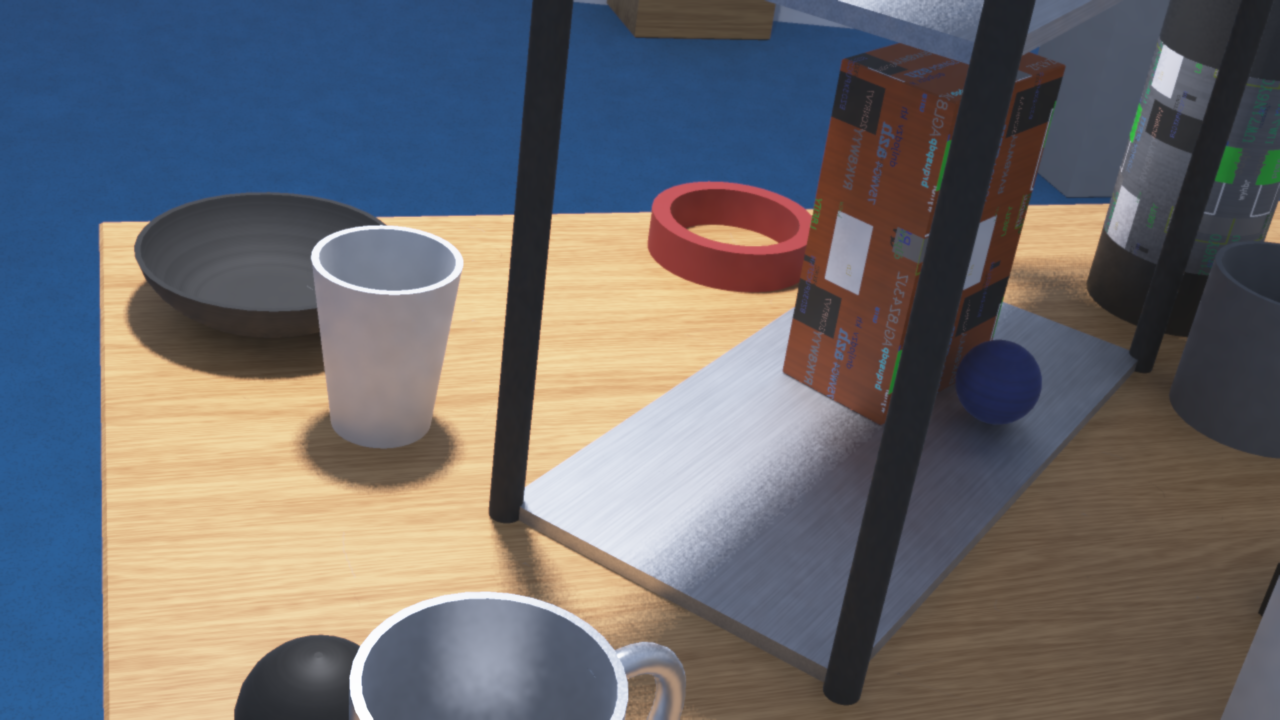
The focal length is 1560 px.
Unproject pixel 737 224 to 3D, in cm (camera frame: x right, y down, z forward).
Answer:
(5.9, -8.2, 94.6)

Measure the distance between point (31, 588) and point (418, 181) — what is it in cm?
106.2

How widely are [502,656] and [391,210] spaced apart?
185.9 cm

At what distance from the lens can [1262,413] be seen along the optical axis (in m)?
0.775

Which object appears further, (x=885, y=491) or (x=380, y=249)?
(x=380, y=249)

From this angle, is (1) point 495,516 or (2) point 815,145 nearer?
(1) point 495,516

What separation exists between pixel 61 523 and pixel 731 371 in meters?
1.033

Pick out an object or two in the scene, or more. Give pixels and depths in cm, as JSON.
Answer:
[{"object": "cup", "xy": [384, 329], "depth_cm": 65.9}]

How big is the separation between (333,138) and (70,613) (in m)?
1.195

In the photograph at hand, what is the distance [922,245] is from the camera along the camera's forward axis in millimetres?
704

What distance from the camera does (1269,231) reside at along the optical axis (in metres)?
1.043

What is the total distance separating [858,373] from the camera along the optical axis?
2.467 ft

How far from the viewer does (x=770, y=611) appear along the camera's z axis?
62.0 cm

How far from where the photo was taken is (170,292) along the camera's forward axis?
73.1 centimetres

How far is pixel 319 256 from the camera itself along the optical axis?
674 millimetres

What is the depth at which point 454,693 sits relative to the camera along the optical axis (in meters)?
0.502

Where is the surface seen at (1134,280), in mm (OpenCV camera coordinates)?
(282, -45, 888)

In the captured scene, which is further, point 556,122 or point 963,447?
point 963,447
